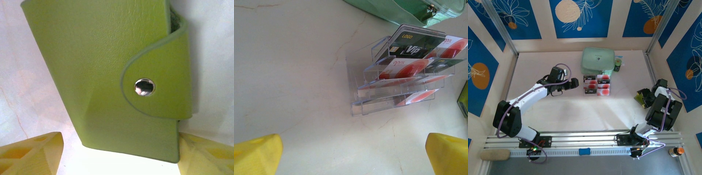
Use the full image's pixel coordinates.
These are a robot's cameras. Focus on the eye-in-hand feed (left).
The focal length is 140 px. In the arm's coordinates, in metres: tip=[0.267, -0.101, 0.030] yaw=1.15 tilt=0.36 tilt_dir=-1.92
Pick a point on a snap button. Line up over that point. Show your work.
Snap button: at (145, 87)
Going straight down, the gripper lands at: (118, 138)
Gap right in the picture ~ 0.013 m
Gap up in the picture ~ 0.041 m
Picture right, in the arm's axes = (cos(yaw), sin(yaw)) = (cos(1.15), sin(1.15)) = (0.408, 0.913)
Picture up, in the arm's axes = (-sin(yaw), cos(yaw)) = (-0.913, 0.408)
Move = gap right * picture right + gap up * picture up = 0.013 * (0.408, 0.913) + 0.041 * (-0.913, 0.408) = (-0.032, 0.029) m
Target = tip + move = (0.267, -0.101) + (-0.032, 0.029) = (0.235, -0.072) m
Distance to move = sqrt((-0.032)**2 + 0.029**2) = 0.043 m
Lined up to begin with (within 0.02 m)? 0.043 >= 0.02, so no
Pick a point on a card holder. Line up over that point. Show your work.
Card holder: at (102, 65)
Going straight down, the gripper lands at: (118, 138)
Gap right in the picture ~ -0.009 m
Gap up in the picture ~ 0.050 m
Picture right, in the arm's axes = (cos(yaw), sin(yaw)) = (cos(1.15), sin(1.15)) = (0.408, 0.913)
Picture up, in the arm's axes = (-sin(yaw), cos(yaw)) = (-0.913, 0.408)
Move = gap right * picture right + gap up * picture up = -0.009 * (0.408, 0.913) + 0.050 * (-0.913, 0.408) = (-0.049, 0.012) m
Target = tip + move = (0.267, -0.101) + (-0.049, 0.012) = (0.218, -0.089) m
Distance to move = sqrt((-0.049)**2 + 0.012**2) = 0.050 m
Lined up to begin with (within 0.02 m)? 0.050 >= 0.02, so no
